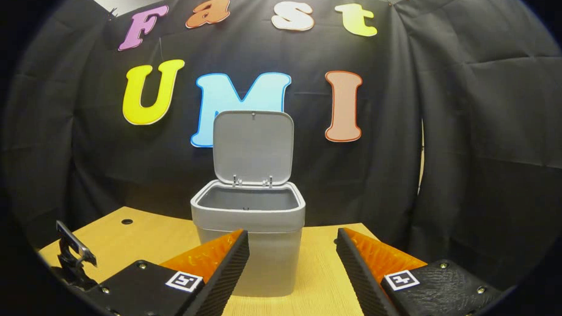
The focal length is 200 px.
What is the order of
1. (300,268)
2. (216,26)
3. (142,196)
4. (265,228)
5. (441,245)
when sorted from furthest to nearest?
(142,196) → (216,26) → (441,245) → (300,268) → (265,228)

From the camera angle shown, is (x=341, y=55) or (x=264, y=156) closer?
(x=264, y=156)

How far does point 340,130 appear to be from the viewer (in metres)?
0.693

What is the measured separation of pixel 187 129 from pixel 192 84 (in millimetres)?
200

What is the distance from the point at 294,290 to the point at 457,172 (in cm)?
67.8

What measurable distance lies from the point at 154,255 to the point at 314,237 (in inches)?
21.16

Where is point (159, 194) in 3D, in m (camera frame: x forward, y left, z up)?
(0.695, 0.514, -0.177)

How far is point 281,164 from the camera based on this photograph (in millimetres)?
474

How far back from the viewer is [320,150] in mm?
699

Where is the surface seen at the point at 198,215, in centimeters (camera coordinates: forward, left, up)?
(27.9, 13.1, -10.4)

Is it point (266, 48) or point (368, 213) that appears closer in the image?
point (266, 48)

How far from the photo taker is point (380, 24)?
64.4 centimetres

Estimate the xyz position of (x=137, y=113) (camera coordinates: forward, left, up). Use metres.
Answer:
(0.621, 0.595, 0.192)

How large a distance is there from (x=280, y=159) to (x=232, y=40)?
597 mm

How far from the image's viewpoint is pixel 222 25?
24.61 inches

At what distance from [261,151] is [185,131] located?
0.373 m

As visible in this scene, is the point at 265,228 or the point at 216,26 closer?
the point at 265,228

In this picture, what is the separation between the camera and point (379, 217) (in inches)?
29.91

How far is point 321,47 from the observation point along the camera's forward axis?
2.137 feet

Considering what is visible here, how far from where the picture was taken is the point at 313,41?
649 mm

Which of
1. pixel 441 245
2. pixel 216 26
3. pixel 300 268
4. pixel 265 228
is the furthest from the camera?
pixel 216 26

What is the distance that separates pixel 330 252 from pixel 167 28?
1247 millimetres

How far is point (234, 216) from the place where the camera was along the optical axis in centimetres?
27.6
